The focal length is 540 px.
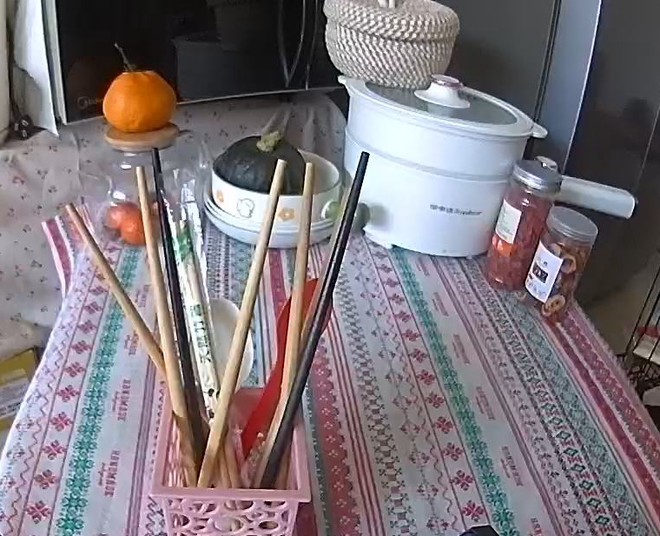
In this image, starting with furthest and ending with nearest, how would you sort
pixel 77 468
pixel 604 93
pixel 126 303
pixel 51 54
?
pixel 604 93, pixel 51 54, pixel 77 468, pixel 126 303

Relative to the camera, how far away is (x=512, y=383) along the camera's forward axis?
491mm

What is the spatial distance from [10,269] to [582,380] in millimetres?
759

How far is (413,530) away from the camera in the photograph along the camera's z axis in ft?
1.109

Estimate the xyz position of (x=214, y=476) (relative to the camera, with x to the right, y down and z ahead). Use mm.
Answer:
(-62, 113, 270)

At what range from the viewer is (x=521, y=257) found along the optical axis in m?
0.607

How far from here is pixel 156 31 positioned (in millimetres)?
636

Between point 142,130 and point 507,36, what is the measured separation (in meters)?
0.605

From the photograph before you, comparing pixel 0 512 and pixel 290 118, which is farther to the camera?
pixel 290 118

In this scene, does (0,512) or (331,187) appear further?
(331,187)

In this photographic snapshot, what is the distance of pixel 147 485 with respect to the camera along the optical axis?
33.7cm

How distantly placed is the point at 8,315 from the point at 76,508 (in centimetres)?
51.6

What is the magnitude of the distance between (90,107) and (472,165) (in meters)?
0.470

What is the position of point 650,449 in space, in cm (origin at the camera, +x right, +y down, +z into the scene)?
(31.9, 15.1, 42.8)

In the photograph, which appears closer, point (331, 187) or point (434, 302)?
point (434, 302)

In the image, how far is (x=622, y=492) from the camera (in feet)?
1.269

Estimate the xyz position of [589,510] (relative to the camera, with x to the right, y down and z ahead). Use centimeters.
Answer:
(22.2, 18.1, 36.8)

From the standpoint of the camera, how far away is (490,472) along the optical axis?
0.393 m

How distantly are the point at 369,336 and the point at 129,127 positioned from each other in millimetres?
345

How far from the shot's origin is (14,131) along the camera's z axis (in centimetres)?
65.9

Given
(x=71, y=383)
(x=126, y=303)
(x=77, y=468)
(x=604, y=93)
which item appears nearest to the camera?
(x=126, y=303)

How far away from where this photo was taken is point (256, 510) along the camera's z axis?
0.806 ft

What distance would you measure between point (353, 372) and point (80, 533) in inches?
10.61
